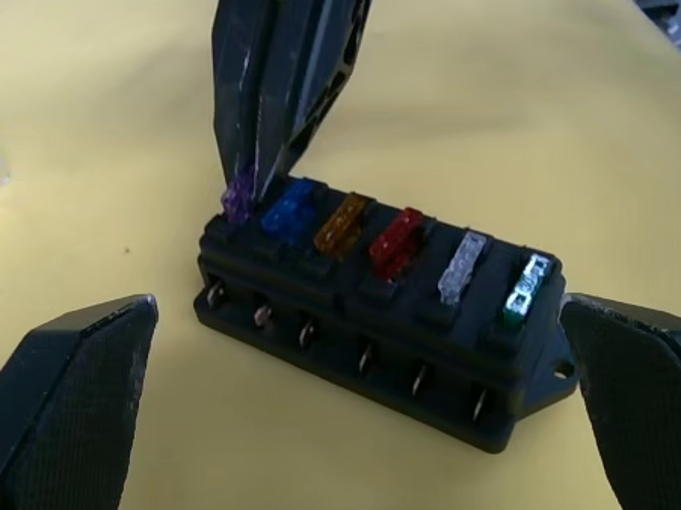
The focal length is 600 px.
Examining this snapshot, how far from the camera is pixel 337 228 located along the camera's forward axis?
152mm

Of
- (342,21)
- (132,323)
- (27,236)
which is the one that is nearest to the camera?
(132,323)

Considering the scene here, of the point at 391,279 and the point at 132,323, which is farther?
the point at 391,279

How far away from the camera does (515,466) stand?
145 millimetres

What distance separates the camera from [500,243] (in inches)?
5.98

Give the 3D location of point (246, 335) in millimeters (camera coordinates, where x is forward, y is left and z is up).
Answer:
(163, 26, -22)

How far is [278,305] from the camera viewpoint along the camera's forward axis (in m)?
0.158

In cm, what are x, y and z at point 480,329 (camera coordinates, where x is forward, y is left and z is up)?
(13.7, -3.2, -1.7)

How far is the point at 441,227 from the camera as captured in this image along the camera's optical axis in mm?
157

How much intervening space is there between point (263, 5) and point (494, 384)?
102 millimetres

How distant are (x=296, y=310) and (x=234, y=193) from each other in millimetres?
34

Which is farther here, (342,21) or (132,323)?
(342,21)

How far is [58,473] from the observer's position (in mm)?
63

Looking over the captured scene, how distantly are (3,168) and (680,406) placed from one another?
0.217 meters

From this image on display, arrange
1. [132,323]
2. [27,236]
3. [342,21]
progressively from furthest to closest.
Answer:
1. [27,236]
2. [342,21]
3. [132,323]

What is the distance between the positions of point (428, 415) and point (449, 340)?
0.023 m

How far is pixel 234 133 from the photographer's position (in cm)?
15.1

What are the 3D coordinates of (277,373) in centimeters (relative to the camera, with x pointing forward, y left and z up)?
(16.2, 1.8, -3.3)

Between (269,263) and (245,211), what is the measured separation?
1.6cm

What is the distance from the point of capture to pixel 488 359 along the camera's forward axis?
0.133 meters

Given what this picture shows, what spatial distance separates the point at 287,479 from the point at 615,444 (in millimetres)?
80

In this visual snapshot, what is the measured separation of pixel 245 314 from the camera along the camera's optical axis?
165 mm
